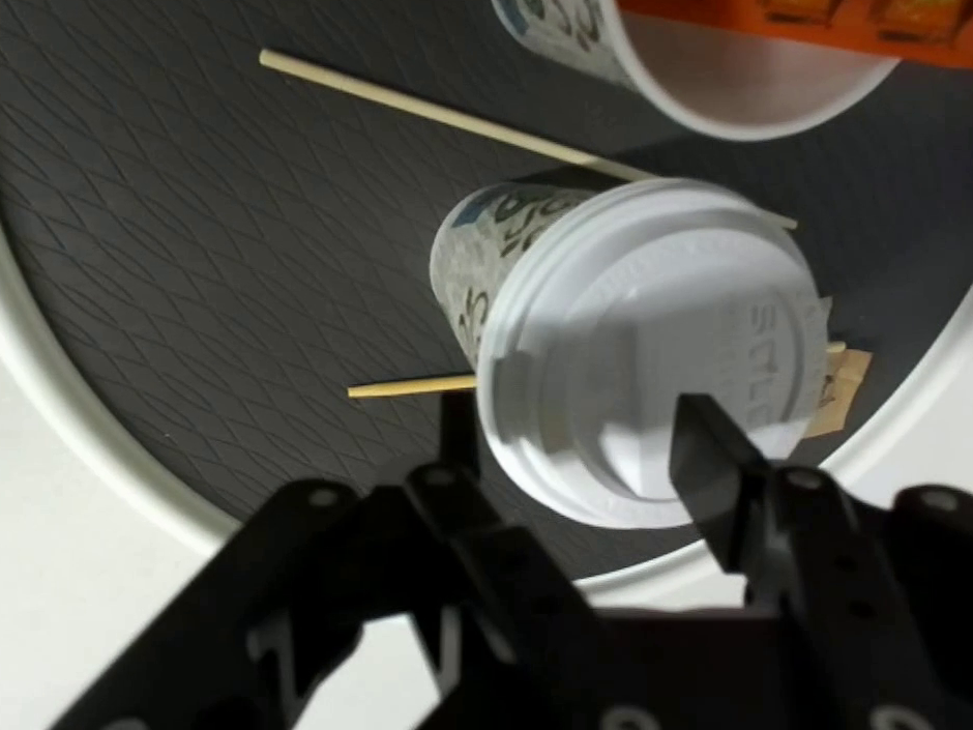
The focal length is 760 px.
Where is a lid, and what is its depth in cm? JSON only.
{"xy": [654, 309], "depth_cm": 17.0}
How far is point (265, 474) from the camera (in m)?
0.302
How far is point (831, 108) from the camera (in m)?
0.173
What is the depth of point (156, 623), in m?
0.091
